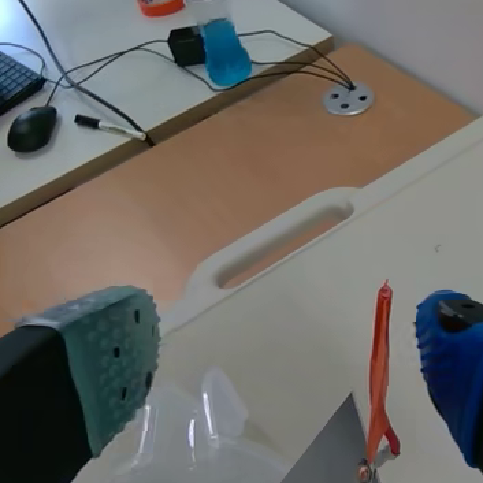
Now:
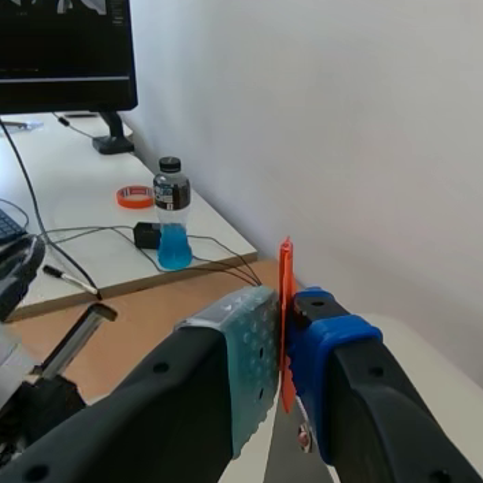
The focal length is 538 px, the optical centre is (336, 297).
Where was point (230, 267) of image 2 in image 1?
[304, 65]
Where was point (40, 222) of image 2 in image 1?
[57, 61]
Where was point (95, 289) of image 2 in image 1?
[141, 133]
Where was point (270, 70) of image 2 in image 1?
out of view
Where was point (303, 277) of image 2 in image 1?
[403, 56]
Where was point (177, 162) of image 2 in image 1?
out of view
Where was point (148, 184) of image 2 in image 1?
out of view
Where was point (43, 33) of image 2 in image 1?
out of view
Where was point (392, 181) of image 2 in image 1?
out of view
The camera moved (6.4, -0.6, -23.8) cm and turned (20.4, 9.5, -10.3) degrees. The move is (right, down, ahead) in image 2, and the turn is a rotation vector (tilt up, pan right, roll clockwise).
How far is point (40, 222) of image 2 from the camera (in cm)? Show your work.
In image 1: (57, 61)
Lens distortion: small
Corrected for the turn = (57, 61) rotated by (-20.4, -9.5, 10.3) degrees = (1, 202)
Disparity in x = 1 − 40 = -39 px
Pixels from centre = 1 − 336 = -335 px
Depth = (focal length × move right − pixels from centre × move ahead) / disparity = (538 × 6.4 − (-335) × (-23.8)) / (-39) = (3443.2 − 7973) / (-39) = -4529.8 / (-39) = 116.1 cm
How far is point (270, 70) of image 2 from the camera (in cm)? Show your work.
In image 1: out of view, so can't triangulate
Depth by eye ≈ 101.2 cm
